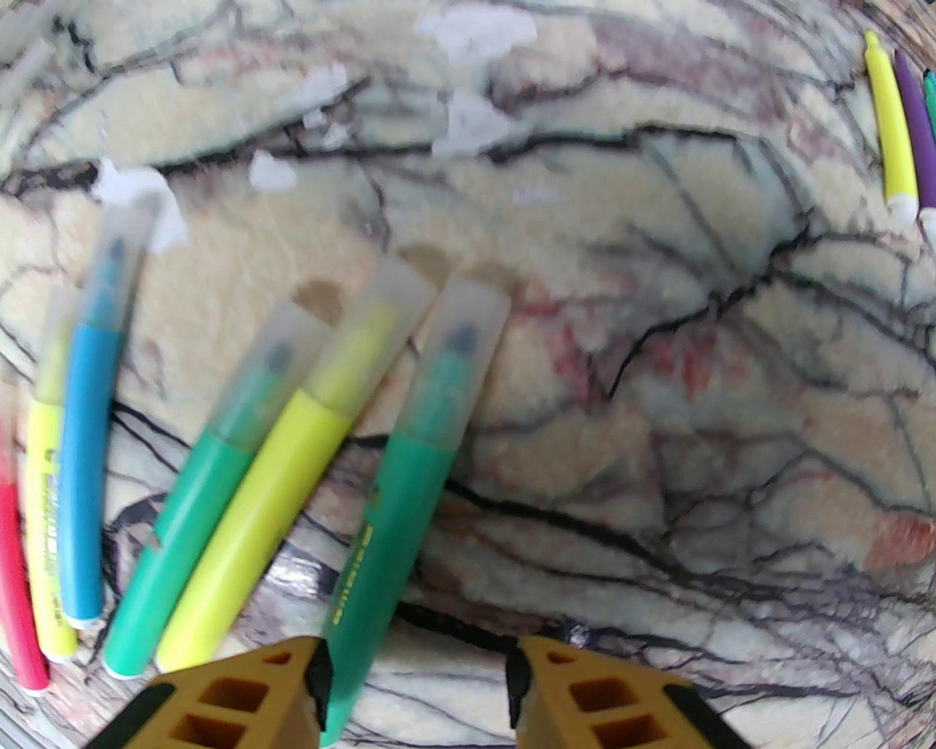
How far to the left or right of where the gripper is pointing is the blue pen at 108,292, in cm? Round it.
About 9 centimetres left, I think.
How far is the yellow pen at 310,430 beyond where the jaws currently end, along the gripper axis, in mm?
Approx. 32 millimetres.
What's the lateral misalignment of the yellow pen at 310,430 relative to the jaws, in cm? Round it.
Roughly 3 centimetres left for the yellow pen at 310,430.
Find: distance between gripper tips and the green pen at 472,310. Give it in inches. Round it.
3 inches in a straight line.
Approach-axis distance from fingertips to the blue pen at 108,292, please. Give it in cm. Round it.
Approx. 6 centimetres.
